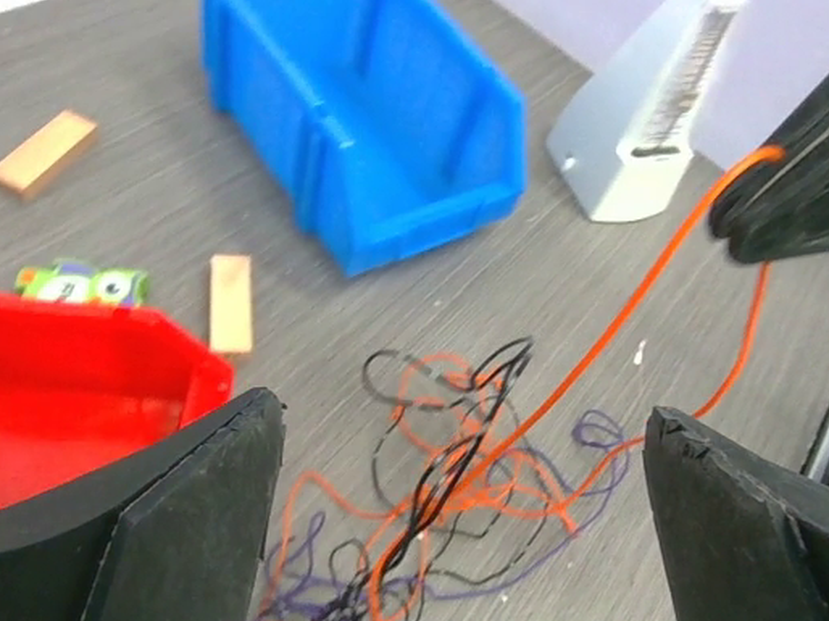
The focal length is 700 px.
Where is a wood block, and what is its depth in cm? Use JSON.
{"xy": [31, 166], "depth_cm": 46.0}
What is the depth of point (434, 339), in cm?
49.9
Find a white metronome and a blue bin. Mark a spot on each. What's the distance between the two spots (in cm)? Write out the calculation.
White metronome: pixel (620, 147), depth ≈ 57.6 cm
Blue bin: pixel (373, 107), depth ≈ 60.8 cm
Offset across the image ≈ 21.3 cm
Depth offset = 60.8 − 57.6 = 3.2 cm
Total distance = √(offset across the image² + depth offset²) = √(21.3² + 3.2²) = 21.5 cm
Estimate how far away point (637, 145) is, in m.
0.581
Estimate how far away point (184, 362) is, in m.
0.383
